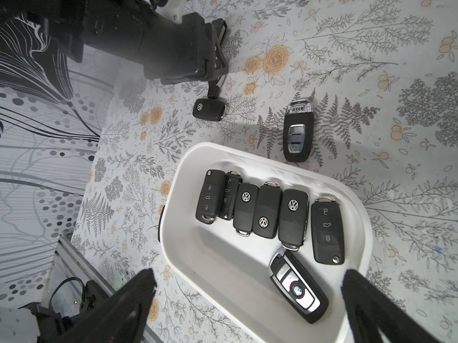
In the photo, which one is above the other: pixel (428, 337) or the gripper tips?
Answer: The gripper tips.
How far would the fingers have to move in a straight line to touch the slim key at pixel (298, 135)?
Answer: 195 millimetres.
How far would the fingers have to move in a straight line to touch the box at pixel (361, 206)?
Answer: 121 millimetres.
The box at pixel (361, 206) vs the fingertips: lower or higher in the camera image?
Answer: Higher.
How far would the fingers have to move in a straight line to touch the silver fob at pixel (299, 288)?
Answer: 159 millimetres.
